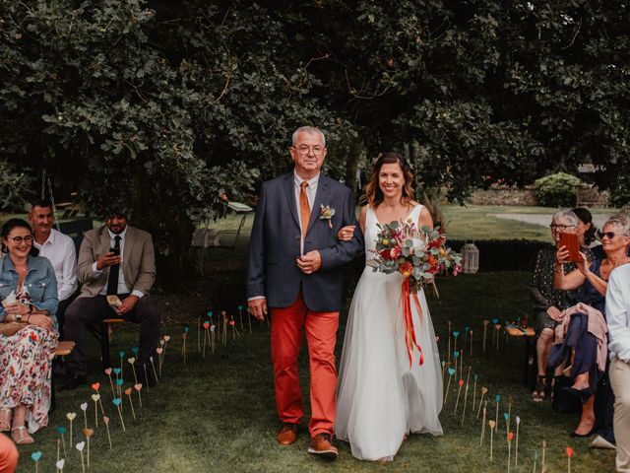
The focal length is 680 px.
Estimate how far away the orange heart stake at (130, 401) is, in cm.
554.7
